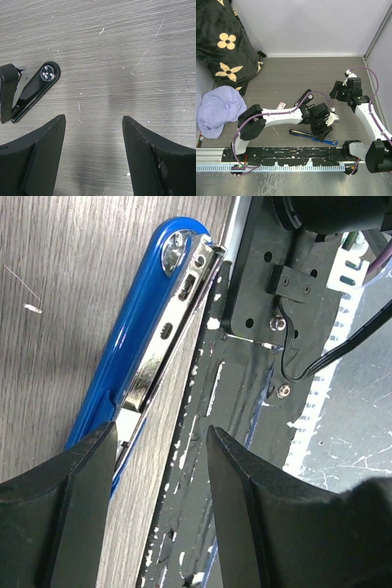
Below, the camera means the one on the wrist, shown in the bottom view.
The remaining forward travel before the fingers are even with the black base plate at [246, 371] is 2.9 inches.
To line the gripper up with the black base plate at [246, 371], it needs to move 2.3 inches to the right.
